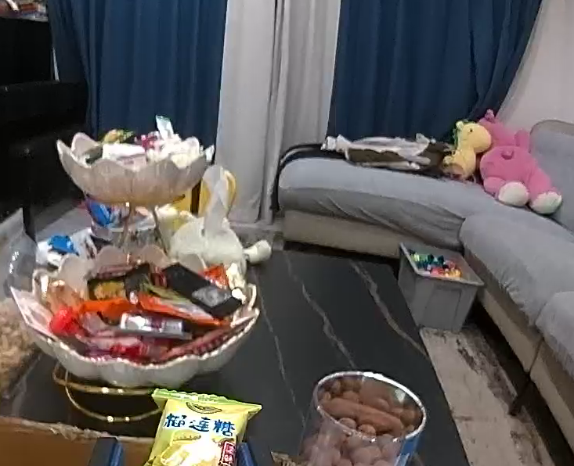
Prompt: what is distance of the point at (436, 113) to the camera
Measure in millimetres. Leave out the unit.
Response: 2599

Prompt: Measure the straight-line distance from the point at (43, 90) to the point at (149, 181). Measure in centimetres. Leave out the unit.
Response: 182.6

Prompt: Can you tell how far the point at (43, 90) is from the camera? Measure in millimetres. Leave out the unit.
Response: 1965

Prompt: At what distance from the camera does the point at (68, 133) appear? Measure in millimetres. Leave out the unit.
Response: 2225

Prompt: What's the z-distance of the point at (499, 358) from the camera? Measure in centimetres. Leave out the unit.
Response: 156.6

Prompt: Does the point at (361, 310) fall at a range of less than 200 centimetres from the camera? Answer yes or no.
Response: Yes.

